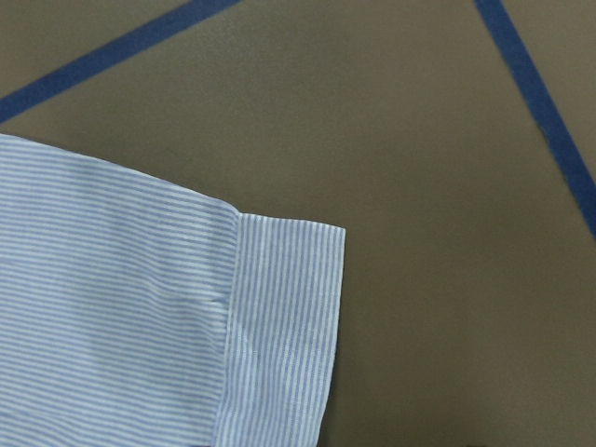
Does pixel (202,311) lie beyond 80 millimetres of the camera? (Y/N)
Y
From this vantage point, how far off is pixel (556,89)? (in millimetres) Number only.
174
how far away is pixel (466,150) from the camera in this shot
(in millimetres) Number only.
175
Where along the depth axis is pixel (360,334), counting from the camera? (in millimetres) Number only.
176
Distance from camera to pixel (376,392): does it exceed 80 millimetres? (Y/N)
Y
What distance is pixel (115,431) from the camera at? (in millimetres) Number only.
175
